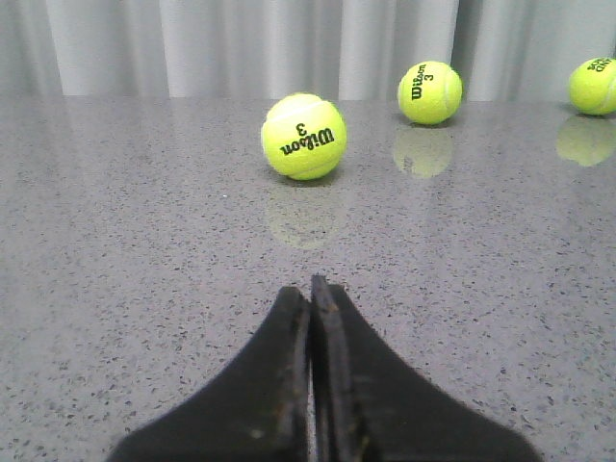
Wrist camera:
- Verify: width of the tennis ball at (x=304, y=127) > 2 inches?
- Yes.
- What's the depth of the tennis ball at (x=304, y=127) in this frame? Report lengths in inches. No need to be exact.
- 14 inches.
